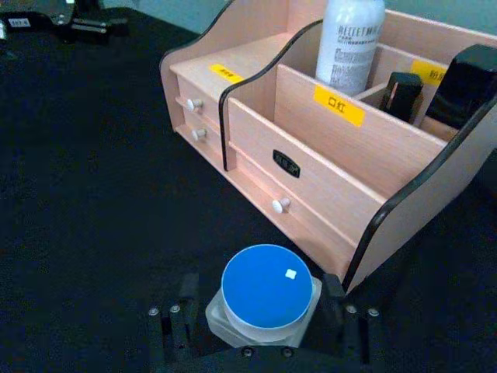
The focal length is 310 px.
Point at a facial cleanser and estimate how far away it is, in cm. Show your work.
Location: (351, 43)
Opposite edges: (320, 41), (375, 49)
Apparent size = sqrt((375 - 320)^2 + (49 - 41)^2) = 56 px
True size: about 4.3 cm
Distance from the camera = focal length * true size / apparent size = 310 * 4.3 / 56 = 23.8 cm
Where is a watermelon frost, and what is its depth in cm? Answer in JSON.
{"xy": [265, 288], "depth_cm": 17.5}
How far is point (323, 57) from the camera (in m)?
0.248
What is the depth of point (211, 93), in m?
0.286
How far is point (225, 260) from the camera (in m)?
0.255
